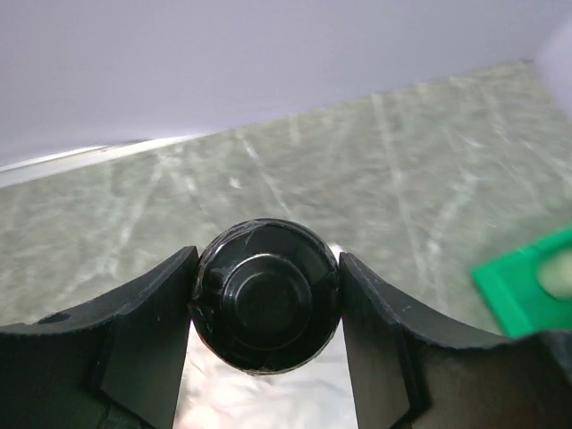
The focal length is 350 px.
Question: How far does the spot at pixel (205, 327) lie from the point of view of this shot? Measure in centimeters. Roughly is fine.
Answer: 13cm

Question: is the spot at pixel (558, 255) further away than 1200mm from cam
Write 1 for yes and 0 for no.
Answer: 0

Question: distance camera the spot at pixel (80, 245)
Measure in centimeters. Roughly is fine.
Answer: 44cm

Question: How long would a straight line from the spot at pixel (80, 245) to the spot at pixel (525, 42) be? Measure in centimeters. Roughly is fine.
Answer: 79cm

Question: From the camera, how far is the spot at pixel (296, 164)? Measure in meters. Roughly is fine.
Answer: 0.52m

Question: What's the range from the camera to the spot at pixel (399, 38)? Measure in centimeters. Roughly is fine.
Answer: 49cm

